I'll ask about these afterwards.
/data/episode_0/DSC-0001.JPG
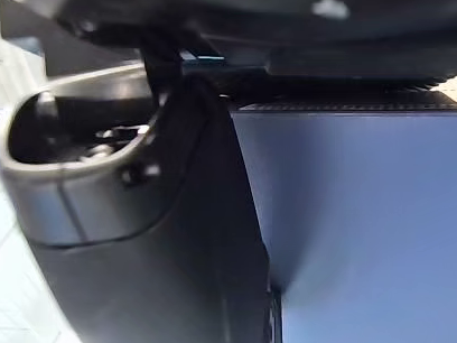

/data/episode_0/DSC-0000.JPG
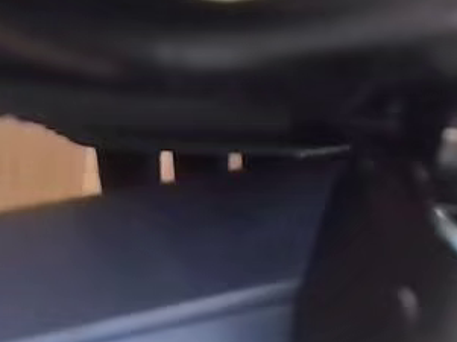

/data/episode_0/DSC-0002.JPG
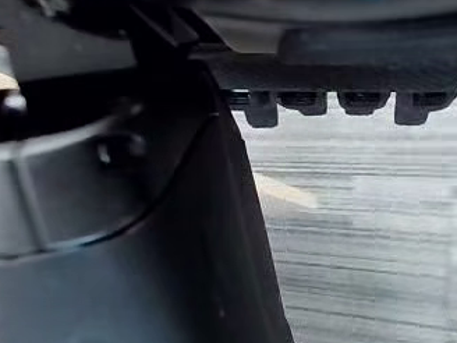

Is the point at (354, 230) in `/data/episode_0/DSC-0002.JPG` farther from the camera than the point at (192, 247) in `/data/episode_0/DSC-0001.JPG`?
Yes.
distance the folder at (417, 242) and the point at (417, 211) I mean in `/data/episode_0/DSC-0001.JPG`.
0.011 m.
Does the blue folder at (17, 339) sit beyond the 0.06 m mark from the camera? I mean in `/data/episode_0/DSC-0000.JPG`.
Yes.
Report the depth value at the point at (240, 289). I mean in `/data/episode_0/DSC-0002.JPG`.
0.069 m.
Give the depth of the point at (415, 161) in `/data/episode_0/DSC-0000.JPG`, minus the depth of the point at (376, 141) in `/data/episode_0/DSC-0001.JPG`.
-0.031 m.
